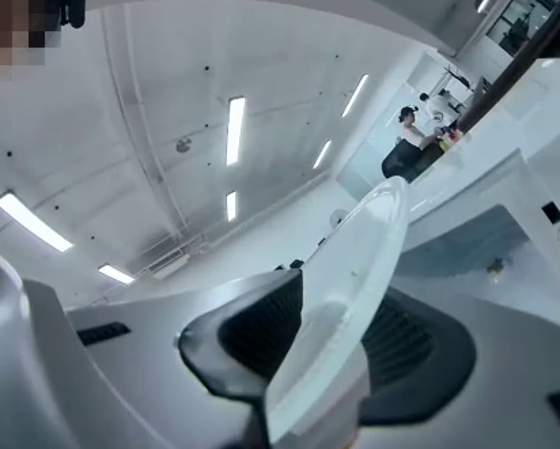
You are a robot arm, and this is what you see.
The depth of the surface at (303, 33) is 2.09 meters.
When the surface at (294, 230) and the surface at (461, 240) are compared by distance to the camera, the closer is the surface at (461, 240).
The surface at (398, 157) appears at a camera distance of 1.18 meters.
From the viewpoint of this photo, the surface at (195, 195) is 3.98 meters away.
